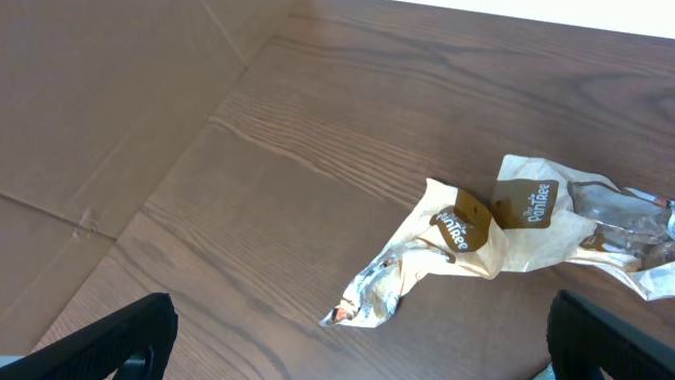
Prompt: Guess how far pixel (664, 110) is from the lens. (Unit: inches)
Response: 15.8 in

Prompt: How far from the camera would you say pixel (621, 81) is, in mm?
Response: 432 mm

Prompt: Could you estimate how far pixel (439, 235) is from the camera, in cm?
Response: 37.4 cm

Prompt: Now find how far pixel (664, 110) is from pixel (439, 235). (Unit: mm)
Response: 310 mm

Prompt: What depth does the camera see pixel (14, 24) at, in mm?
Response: 392 mm

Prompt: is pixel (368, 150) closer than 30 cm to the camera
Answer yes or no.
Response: No

